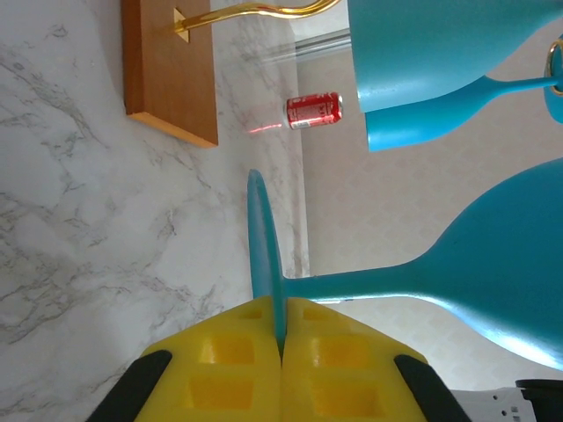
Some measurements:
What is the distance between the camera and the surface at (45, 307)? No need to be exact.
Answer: around 20 cm
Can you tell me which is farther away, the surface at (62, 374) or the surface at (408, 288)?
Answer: the surface at (62, 374)
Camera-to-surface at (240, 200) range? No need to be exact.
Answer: around 47 cm
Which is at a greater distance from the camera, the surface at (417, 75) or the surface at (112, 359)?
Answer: the surface at (112, 359)
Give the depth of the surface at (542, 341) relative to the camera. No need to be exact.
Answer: around 10 cm
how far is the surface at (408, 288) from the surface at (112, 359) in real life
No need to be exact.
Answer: around 21 cm
